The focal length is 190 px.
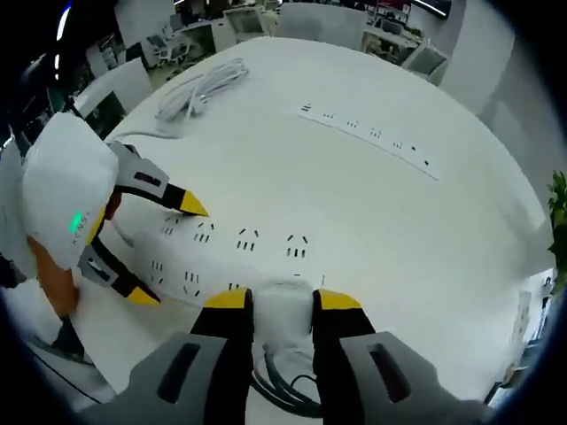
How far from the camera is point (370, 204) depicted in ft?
0.69

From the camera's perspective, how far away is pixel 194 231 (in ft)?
0.57

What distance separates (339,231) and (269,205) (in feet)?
0.27

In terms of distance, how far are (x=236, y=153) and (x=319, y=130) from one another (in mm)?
128

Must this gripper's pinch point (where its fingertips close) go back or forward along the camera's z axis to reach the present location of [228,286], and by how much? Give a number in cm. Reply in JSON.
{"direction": "forward", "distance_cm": 2.2}

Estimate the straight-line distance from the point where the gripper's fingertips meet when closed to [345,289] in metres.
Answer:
0.07

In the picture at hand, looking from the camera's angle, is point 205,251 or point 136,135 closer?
point 205,251

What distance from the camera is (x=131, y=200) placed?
0.22 metres

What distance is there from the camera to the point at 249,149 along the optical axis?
0.25 meters

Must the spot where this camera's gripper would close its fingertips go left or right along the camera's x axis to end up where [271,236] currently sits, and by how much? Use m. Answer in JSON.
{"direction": "left", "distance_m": 0.023}

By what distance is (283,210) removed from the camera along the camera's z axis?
209 mm

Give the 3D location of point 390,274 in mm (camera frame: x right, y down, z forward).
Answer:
(118, 67, 174)

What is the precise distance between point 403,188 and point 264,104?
0.27 meters

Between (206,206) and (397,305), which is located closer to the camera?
(397,305)

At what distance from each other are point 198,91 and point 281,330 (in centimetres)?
38.3

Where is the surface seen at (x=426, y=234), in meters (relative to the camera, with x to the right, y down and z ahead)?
(0.187, 0.027, 0.190)

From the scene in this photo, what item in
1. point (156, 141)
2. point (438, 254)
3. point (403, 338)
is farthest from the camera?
point (156, 141)

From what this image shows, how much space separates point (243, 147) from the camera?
0.824 ft

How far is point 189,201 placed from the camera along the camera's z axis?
171 mm

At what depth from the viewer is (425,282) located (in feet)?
0.54

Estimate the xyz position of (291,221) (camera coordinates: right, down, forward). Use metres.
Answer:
(0.009, 0.009, 0.203)

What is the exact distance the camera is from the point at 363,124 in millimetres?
272

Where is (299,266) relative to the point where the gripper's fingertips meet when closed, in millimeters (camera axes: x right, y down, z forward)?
(5, -2, 54)

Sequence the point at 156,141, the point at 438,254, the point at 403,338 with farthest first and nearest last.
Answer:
the point at 156,141, the point at 438,254, the point at 403,338

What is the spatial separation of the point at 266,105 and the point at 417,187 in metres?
0.28

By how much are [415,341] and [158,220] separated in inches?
13.79
